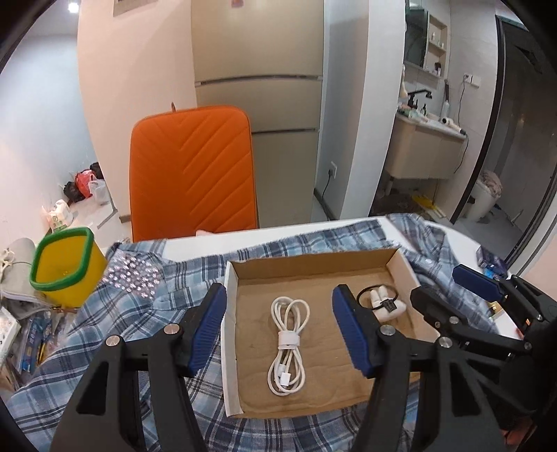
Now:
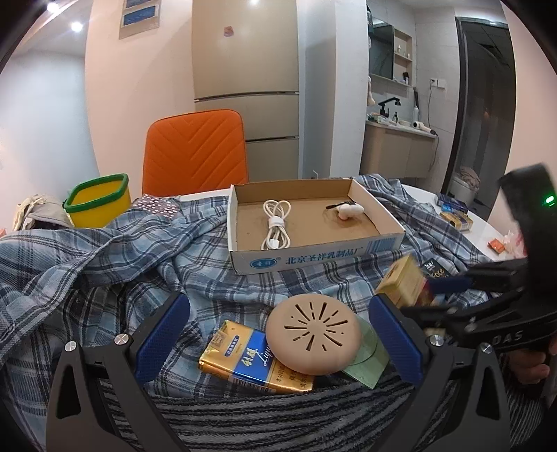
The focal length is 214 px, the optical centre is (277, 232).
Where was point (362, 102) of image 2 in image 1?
[393, 94]
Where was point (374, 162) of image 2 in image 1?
[400, 161]
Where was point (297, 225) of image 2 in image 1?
[317, 331]
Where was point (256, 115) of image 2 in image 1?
[269, 103]
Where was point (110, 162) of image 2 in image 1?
[108, 148]
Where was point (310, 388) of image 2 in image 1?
out of view
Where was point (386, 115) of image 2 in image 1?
[415, 107]
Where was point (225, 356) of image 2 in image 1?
out of view
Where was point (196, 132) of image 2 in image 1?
[188, 138]
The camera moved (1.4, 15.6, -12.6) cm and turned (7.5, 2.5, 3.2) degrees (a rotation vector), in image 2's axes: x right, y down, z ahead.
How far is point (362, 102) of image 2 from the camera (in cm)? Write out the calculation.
Same point in image 1: (393, 94)
Lens distortion: too large to triangulate
Depth ≈ 107.7 cm
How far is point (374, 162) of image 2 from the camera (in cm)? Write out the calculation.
Same point in image 1: (400, 161)
Lens distortion: too large to triangulate
Depth ≈ 135.8 cm
